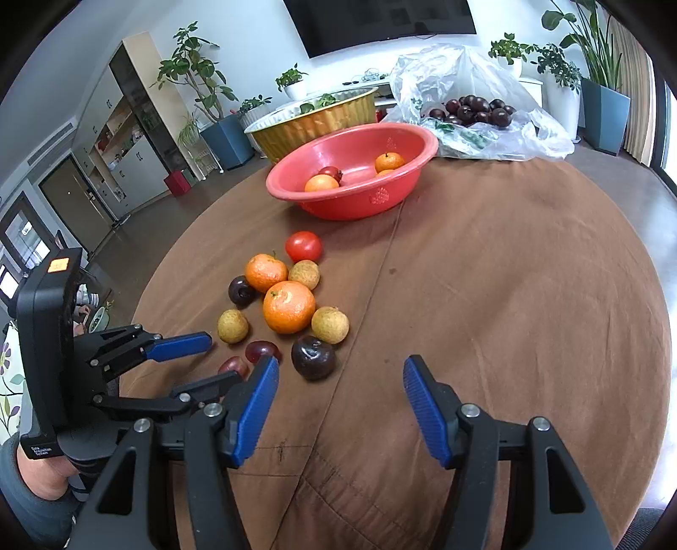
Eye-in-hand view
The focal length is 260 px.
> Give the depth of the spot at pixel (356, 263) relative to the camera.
It's roughly 22.2 cm from the lens.
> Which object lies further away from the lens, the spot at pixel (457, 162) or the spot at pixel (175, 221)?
It's the spot at pixel (175, 221).
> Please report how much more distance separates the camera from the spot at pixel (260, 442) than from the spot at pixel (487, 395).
Approximately 2.1 cm.
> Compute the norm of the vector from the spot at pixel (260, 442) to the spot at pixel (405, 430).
That's roughly 9.3 cm.
